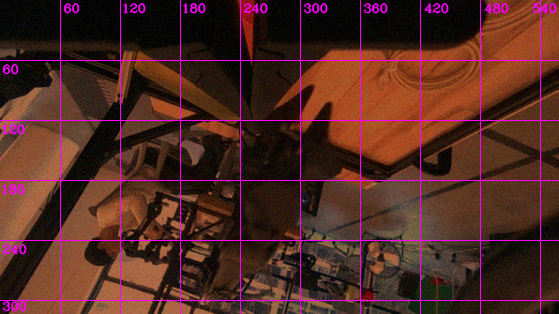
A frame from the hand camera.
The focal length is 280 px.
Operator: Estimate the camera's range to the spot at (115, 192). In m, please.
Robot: 2.16
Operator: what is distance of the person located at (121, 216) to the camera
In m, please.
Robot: 2.16
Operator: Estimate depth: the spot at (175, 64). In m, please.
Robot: 0.06
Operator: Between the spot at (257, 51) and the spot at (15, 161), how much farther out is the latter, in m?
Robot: 3.60
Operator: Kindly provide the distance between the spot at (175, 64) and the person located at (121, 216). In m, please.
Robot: 2.46
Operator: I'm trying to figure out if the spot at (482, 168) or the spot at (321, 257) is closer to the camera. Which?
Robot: spot at (482, 168)
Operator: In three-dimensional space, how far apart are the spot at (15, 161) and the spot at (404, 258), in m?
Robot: 6.08
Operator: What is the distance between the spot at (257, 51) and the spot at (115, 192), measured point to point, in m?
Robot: 2.46
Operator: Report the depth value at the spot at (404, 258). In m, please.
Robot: 4.96
